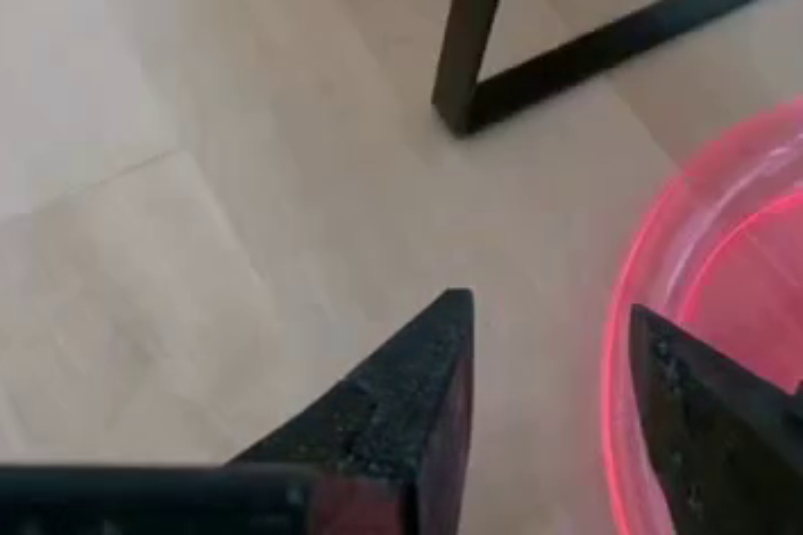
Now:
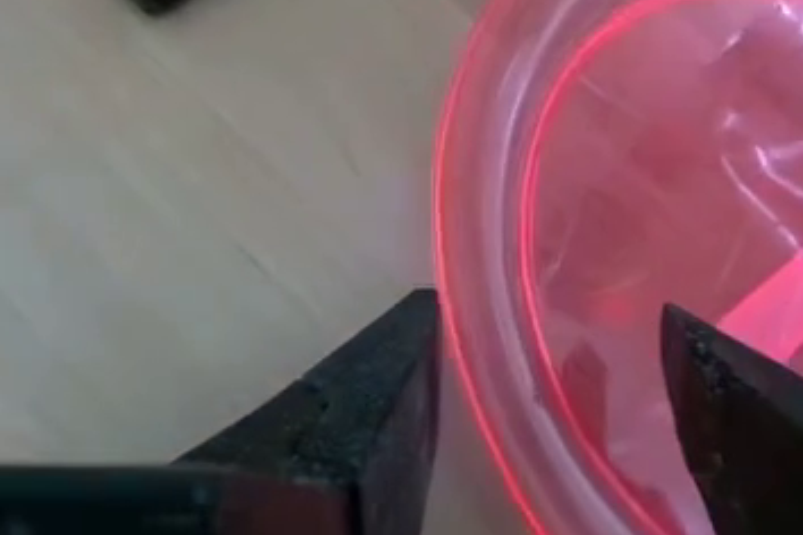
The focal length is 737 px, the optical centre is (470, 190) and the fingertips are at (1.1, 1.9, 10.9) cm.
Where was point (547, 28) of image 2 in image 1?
[726, 195]
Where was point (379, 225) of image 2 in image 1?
[576, 323]
